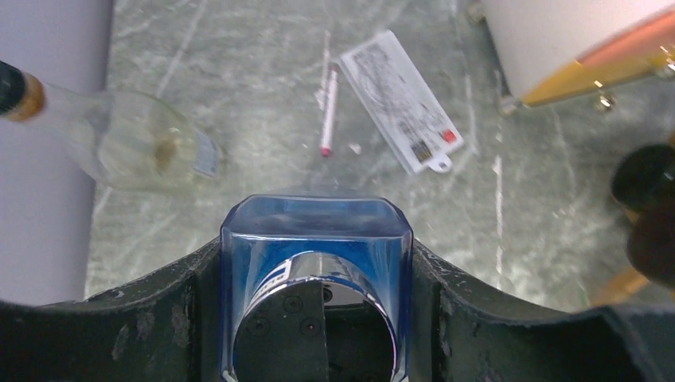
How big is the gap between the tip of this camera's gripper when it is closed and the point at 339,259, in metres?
0.040

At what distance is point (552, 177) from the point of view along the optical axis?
0.424 meters

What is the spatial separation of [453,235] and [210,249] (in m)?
0.358

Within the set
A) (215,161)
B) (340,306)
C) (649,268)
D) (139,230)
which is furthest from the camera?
(139,230)

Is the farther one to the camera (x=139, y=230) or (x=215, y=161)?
(x=139, y=230)

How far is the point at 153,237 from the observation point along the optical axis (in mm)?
420

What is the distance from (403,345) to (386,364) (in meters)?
0.011

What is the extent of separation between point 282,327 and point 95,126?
0.779 feet

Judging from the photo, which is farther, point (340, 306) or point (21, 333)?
point (340, 306)

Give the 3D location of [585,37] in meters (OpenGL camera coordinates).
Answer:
(0.181, 0.113, -0.246)

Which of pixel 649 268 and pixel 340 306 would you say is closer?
pixel 340 306

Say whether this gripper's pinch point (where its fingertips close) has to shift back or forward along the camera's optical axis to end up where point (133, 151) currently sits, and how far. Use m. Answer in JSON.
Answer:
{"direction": "forward", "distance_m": 0.128}

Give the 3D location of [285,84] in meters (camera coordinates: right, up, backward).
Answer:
(-0.065, 0.138, -0.435)

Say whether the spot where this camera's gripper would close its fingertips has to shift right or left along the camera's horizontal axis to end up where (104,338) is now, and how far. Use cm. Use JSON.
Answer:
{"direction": "left", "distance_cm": 3.1}

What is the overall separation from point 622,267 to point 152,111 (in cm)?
54.4

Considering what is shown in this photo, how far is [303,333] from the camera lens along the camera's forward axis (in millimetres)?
97

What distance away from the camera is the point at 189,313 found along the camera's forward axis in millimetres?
86

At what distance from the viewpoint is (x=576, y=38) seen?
0.827 feet

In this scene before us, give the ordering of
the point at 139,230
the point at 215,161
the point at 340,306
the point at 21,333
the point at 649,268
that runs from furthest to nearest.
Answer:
1. the point at 139,230
2. the point at 215,161
3. the point at 649,268
4. the point at 340,306
5. the point at 21,333

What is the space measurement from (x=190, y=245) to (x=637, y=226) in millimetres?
452

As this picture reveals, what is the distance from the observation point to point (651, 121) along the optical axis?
1.409 ft

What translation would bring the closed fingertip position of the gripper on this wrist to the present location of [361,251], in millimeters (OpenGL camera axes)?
(14, -2, 36)

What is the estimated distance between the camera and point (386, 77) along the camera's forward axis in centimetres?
43.2

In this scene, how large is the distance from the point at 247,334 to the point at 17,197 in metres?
0.397

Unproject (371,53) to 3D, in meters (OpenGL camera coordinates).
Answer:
(0.044, 0.177, -0.434)

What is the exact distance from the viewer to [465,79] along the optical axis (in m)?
0.435

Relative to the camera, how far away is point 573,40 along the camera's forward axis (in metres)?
0.255
